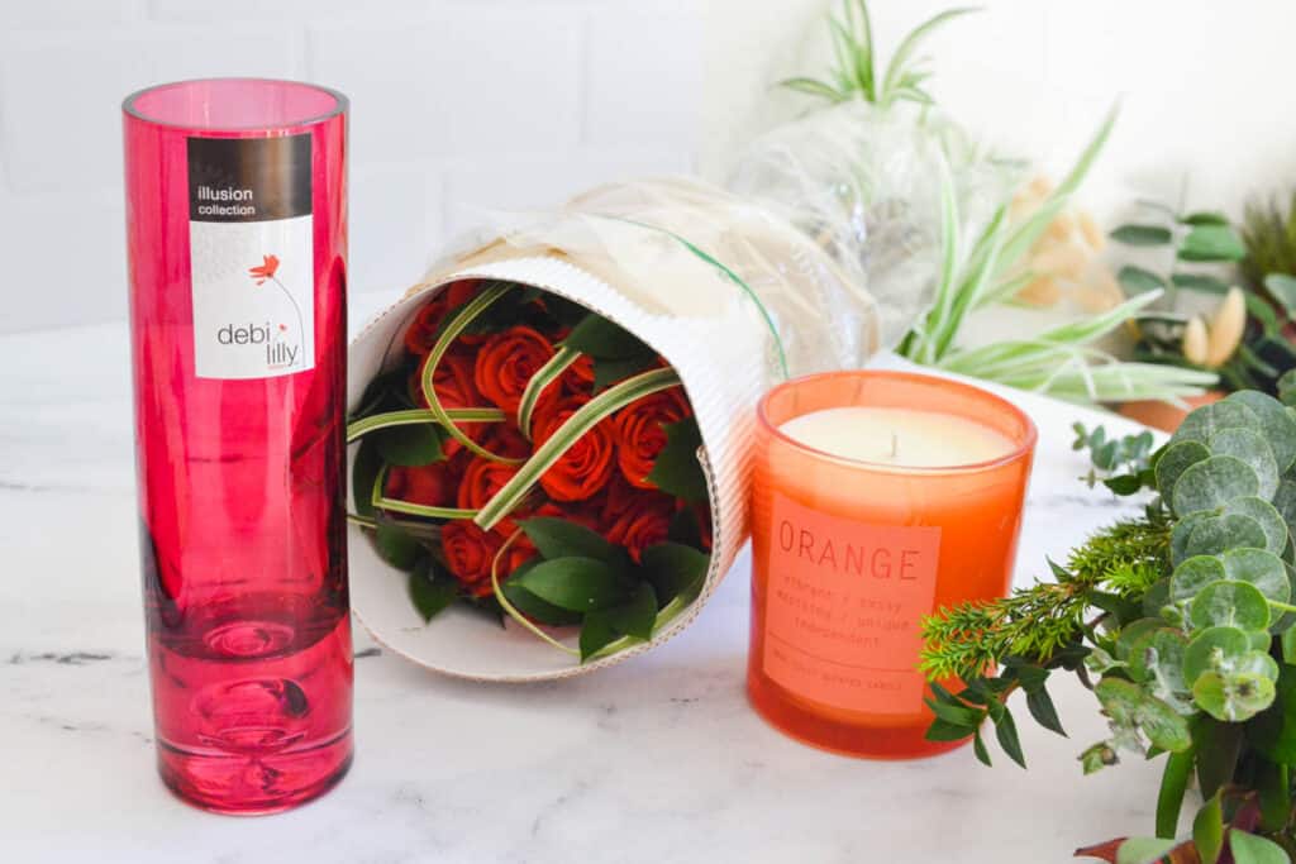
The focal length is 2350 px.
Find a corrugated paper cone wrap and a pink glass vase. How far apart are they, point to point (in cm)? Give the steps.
Corrugated paper cone wrap: at (679, 309), depth ≈ 89.4 cm
Pink glass vase: at (243, 437), depth ≈ 77.6 cm
Gap across the image ≈ 15.3 cm
Depth gap = 89.4 - 77.6 = 11.8 cm
Straight-line distance = √(gap across the image² + depth gap²) = √(15.3² + 11.8²) = 19.3 cm
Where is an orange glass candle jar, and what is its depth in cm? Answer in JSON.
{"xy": [872, 545], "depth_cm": 84.4}
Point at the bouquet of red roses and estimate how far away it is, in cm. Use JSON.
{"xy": [534, 469], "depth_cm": 88.7}
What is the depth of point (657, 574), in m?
0.904
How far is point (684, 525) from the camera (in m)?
0.916
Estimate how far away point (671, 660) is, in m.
0.941
